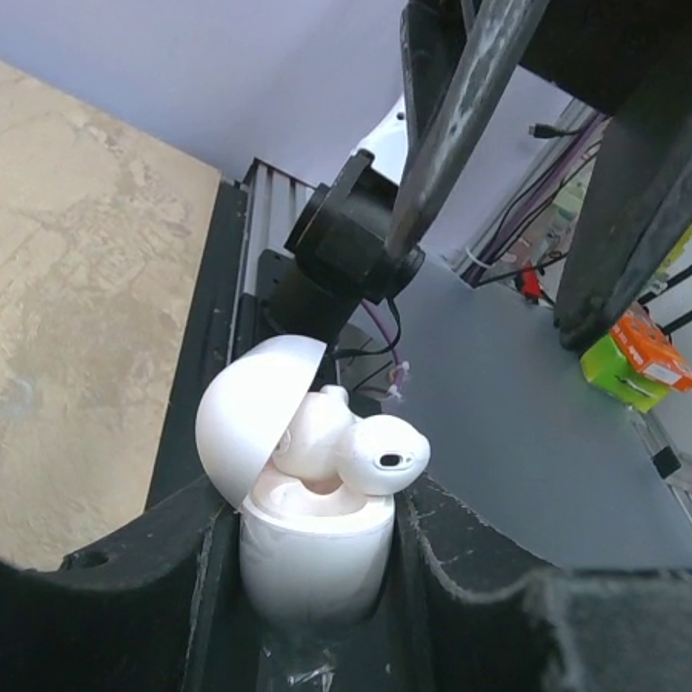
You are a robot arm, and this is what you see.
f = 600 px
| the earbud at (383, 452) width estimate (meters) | 0.013 |
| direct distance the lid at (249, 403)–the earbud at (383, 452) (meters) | 0.022 |
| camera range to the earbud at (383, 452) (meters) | 0.092 |
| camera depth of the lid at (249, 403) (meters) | 0.090 |
